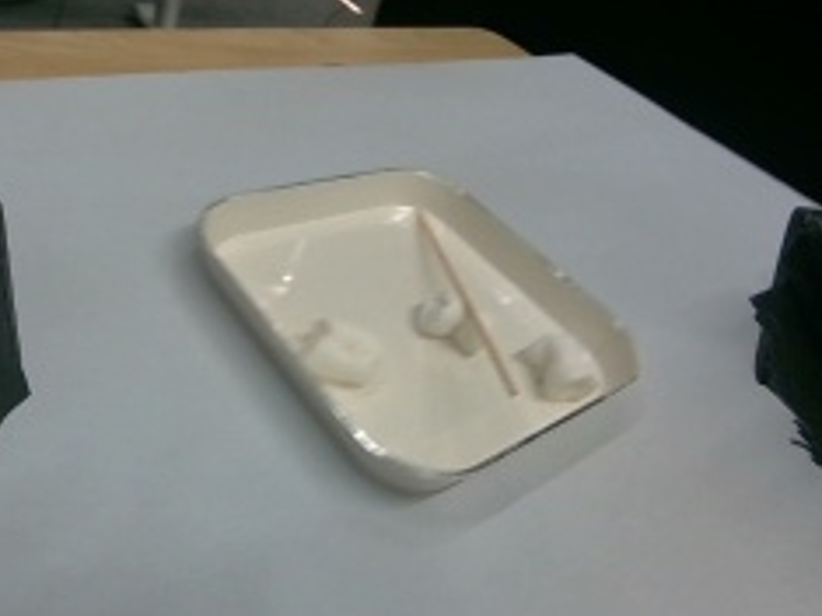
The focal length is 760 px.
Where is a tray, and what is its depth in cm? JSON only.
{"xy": [397, 456], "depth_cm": 23.4}
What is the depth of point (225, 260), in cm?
31.3
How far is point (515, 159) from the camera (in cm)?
47.4
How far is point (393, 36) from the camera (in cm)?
64.3
